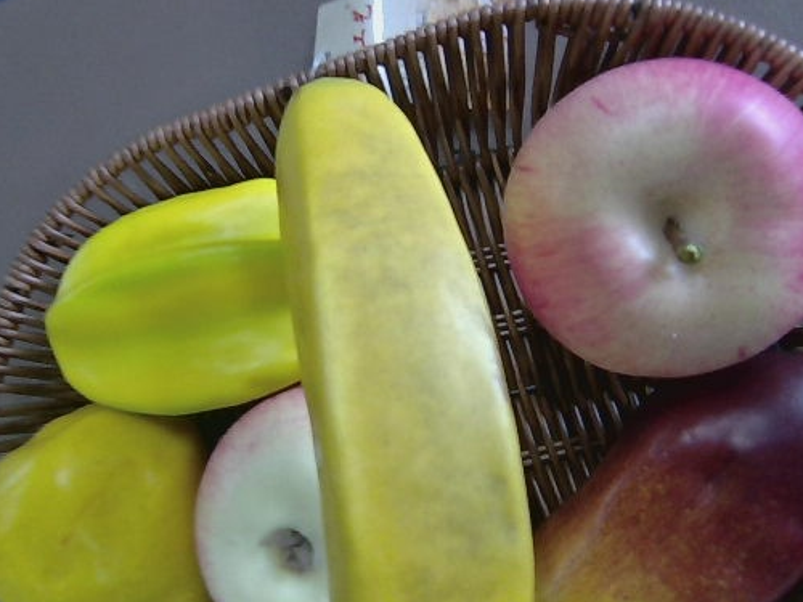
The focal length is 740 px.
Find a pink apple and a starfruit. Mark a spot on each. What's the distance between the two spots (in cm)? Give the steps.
Pink apple: at (668, 204), depth ≈ 17.4 cm
Starfruit: at (169, 323), depth ≈ 21.5 cm
Offset across the image ≈ 13.1 cm
Depth offset = 21.5 - 17.4 = 4.1 cm
Total distance = √(offset across the image² + depth offset²) = √(13.1² + 4.1²) = 13.7 cm
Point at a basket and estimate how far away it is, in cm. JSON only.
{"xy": [472, 76], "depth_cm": 23.3}
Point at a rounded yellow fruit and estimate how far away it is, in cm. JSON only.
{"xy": [84, 545], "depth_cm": 20.5}
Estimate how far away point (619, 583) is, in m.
0.196
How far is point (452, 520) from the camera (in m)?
0.107
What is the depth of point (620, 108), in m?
0.178
